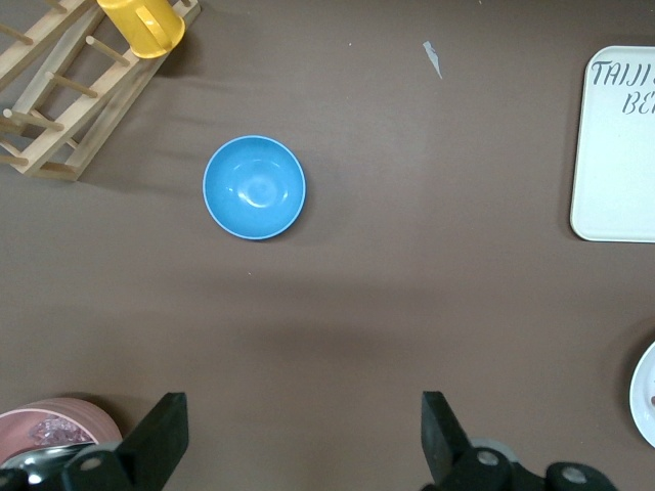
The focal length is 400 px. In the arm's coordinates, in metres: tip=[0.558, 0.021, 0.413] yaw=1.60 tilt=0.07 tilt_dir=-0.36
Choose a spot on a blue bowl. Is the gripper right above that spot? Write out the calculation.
Blue bowl: at (253, 183)
Where the gripper would land: (331, 249)
Offset right in the image ≈ -0.106 m
Offset up in the image ≈ 0.096 m
Image right, in the arm's axes = (cos(yaw), sin(yaw)) = (cos(1.60), sin(1.60)) = (-0.029, 1.000)
Image up, in the arm's axes = (-sin(yaw), cos(yaw)) = (-1.000, -0.029)
Move = offset right × image right + offset up × image up = -0.106 × (-0.029, 1.000) + 0.096 × (-1.000, -0.029) = (-0.093, -0.109) m
Target = tip + move = (0.558, 0.021) + (-0.093, -0.109) = (0.465, -0.088) m
Distance to move = √((-0.093)² + (-0.109)²) = 0.143 m
Lined up (within 0.02 m)? 0.143 ≥ 0.02, so no
